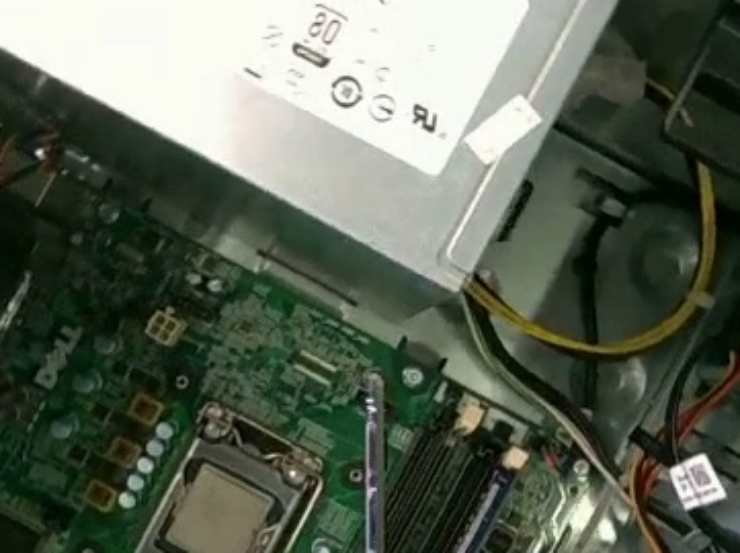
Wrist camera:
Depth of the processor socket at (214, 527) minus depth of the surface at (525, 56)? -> That's about 116 mm.
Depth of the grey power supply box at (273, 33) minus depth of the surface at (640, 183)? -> That's about -158 mm.
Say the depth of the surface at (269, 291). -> The surface at (269, 291) sits about 309 mm away.
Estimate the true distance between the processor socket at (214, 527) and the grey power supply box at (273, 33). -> About 189 mm, straight-line.
